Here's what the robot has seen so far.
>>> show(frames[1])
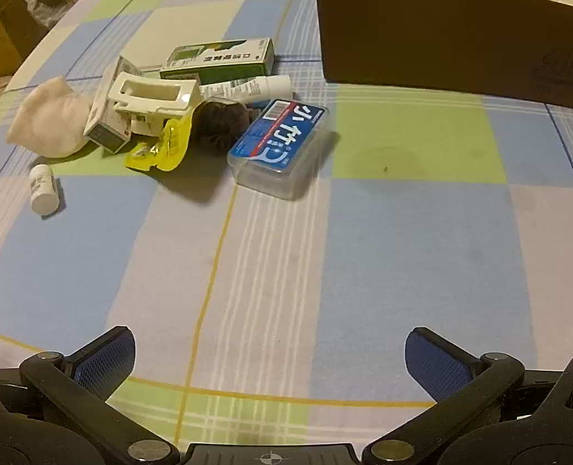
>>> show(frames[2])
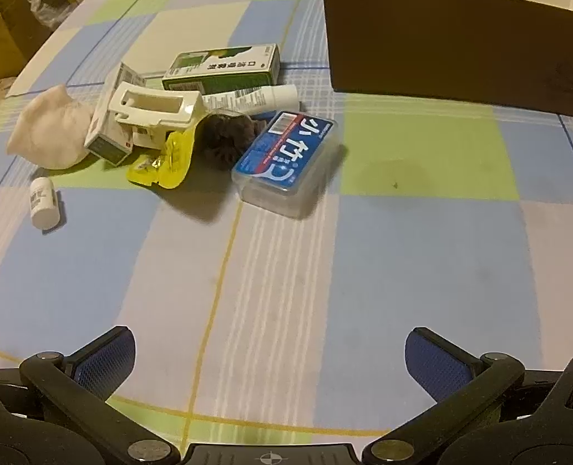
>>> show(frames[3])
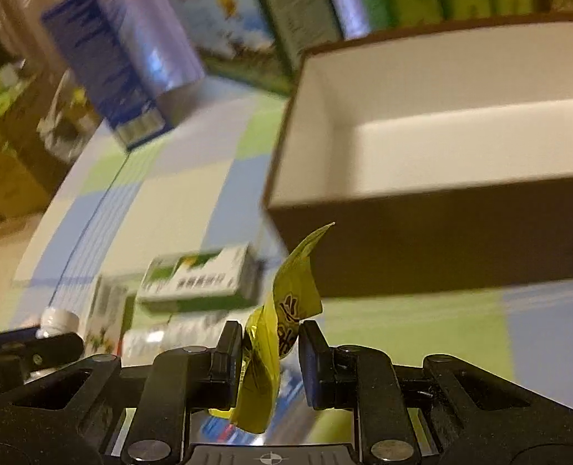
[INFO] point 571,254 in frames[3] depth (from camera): 0.251 m
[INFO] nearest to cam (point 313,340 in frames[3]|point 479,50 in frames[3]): Point 313,340 in frames[3]
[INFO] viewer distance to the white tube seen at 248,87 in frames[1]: 0.361 m
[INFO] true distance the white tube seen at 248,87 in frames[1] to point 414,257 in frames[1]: 0.210 m
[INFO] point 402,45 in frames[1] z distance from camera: 0.341 m
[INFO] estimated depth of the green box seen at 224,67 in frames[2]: 0.383 m
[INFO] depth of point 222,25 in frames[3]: 0.561 m
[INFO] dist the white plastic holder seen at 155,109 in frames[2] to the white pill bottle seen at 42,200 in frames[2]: 0.128 m
